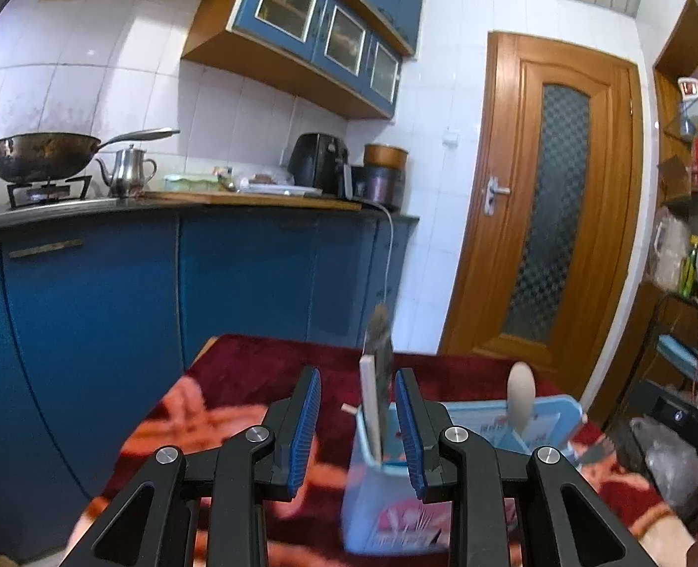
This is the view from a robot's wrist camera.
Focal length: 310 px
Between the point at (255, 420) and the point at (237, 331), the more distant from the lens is the point at (237, 331).
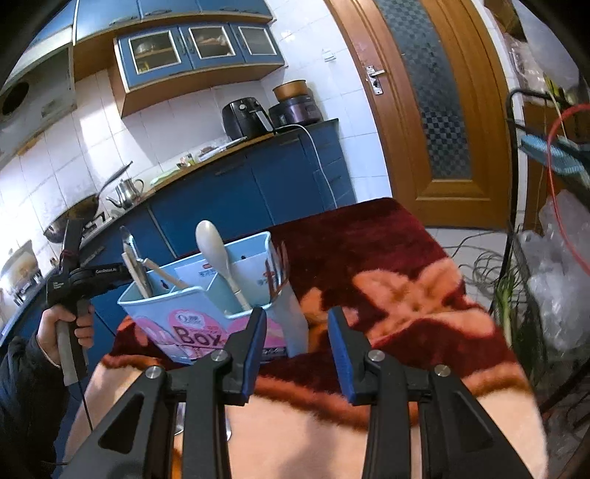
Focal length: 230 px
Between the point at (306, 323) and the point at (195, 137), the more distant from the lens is the point at (195, 137).
